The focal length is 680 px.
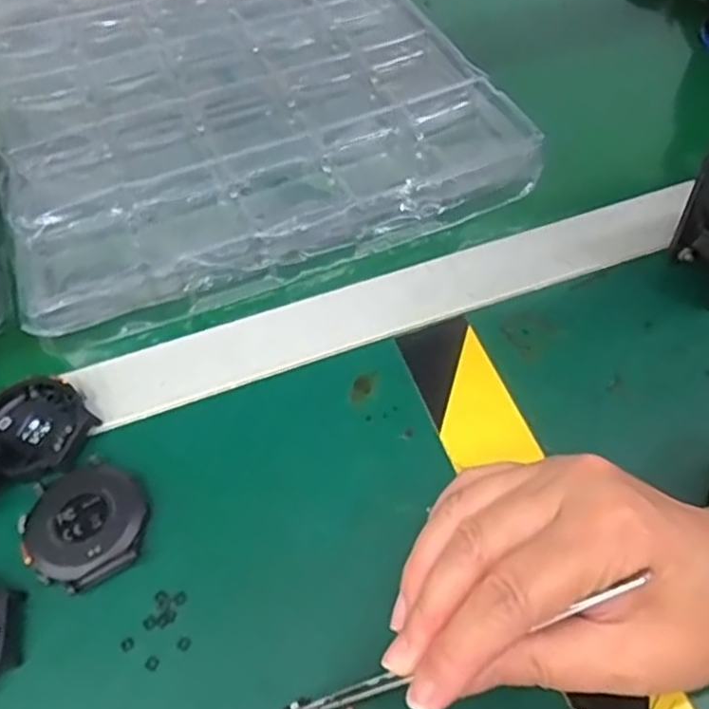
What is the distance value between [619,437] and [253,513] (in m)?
0.166

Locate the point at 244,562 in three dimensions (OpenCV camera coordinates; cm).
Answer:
(-4.5, 8.5, 28.8)

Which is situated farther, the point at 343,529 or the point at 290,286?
the point at 290,286

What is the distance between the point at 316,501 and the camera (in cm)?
30.2

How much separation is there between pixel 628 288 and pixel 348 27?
1.074ft

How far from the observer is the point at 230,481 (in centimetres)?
30.8

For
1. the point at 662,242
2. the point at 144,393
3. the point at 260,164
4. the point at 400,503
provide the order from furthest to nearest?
the point at 260,164
the point at 662,242
the point at 144,393
the point at 400,503

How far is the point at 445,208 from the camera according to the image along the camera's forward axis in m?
0.394

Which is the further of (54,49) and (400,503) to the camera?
(54,49)

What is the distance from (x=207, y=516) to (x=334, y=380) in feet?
0.280

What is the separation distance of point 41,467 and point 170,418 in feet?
0.189

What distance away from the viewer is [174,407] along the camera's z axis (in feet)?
1.094

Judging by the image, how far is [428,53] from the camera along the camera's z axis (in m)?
0.483

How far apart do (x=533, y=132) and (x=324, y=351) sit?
186 mm

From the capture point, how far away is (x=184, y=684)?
0.875ft

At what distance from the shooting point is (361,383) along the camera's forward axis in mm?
333

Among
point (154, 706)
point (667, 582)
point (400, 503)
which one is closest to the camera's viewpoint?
point (667, 582)

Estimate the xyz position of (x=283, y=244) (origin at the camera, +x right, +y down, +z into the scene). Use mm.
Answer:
(-39, -61, 375)

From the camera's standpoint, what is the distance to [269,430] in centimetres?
32.2

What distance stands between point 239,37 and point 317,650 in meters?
0.437

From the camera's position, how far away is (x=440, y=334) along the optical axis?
346 millimetres

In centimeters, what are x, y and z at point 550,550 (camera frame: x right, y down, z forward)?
(5.6, 5.6, 19.8)

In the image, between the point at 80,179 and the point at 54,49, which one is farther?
the point at 54,49
